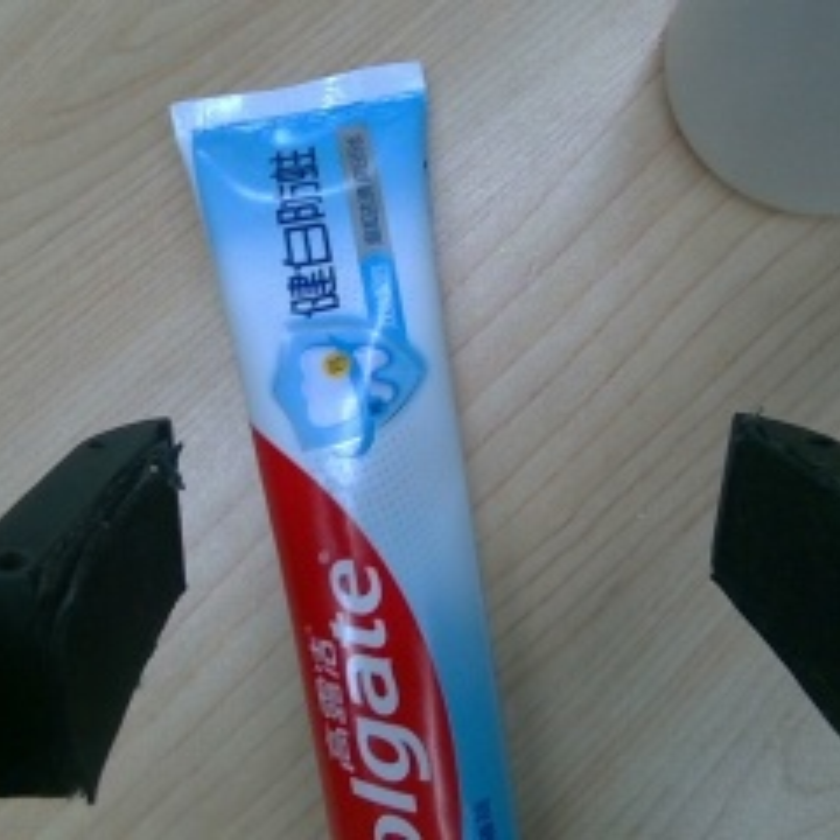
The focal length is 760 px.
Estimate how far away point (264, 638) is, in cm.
18.0
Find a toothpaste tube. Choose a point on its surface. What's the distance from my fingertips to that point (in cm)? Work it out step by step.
Where the fingertips would meet: at (436, 470), depth ≈ 11.4 cm
Toothpaste tube: at (306, 159), depth ≈ 16.8 cm
Forward = object depth - fingertip depth = 16.8 - 11.4 = 5.4 cm
Right of the fingertips ≈ -2.4 cm
Down from the fingertips ≈ -6.5 cm
Total distance = √(forward² + right² + down²) = √(5.4² + (-2.4)² + (-6.5)²) = 8.8 cm
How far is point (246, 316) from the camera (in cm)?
16.1
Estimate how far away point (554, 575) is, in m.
0.174
